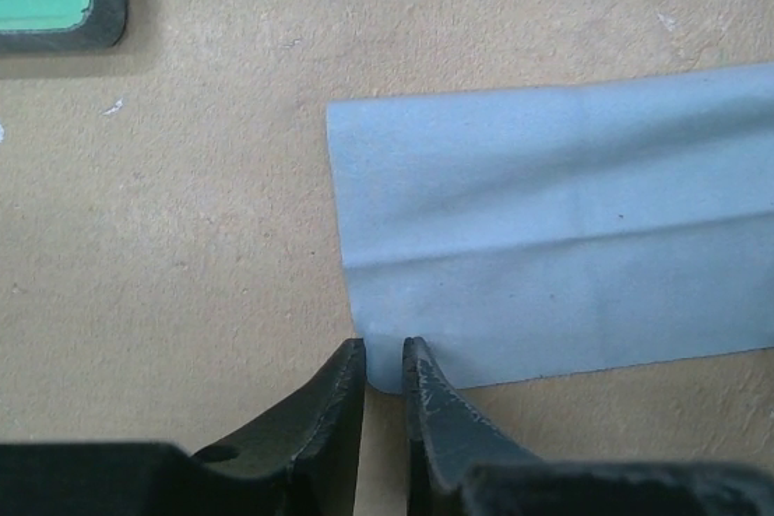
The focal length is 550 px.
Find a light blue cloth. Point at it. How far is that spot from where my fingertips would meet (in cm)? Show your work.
Where the fingertips would meet: pixel (383, 351), depth ≈ 14.8 cm
Light blue cloth: pixel (553, 230), depth ≈ 14.8 cm
Ahead = object depth - fingertip depth = 14.8 - 14.8 = 0.0 cm
Right of the fingertips ≈ 4.6 cm
Down from the fingertips ≈ -3.3 cm
Straight-line distance = sqrt(ahead^2 + right^2 + down^2) = sqrt(0.0^2 + 4.6^2 + (-3.3)^2) = 5.7 cm
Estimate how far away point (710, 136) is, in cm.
14.4
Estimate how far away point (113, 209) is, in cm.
15.6
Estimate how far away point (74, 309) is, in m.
0.158
